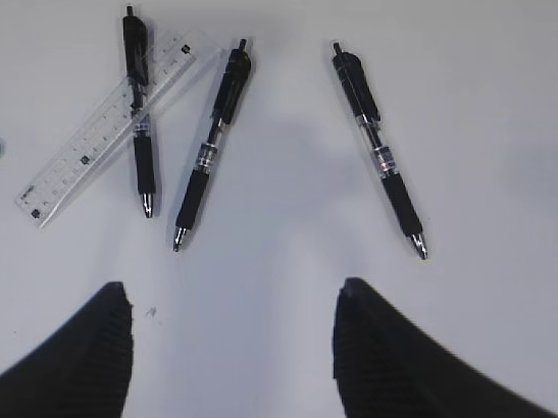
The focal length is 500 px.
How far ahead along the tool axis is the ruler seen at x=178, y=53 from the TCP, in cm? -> 23.7 cm forward.
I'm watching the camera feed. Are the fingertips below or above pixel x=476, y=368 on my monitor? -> Above.
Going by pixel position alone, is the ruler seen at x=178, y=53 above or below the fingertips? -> Above.
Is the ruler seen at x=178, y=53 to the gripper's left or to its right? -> left
